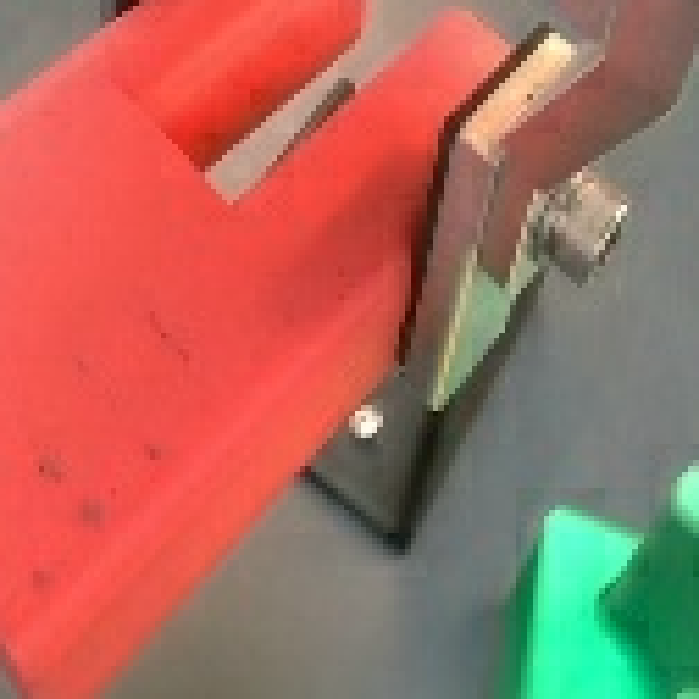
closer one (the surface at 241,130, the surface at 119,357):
the surface at 119,357
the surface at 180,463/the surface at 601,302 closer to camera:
the surface at 180,463
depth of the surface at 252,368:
0.123 metres
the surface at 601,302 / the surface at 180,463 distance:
0.309 metres
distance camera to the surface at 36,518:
0.106 metres
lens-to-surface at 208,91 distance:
0.156 metres
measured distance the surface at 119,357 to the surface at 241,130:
0.059 metres
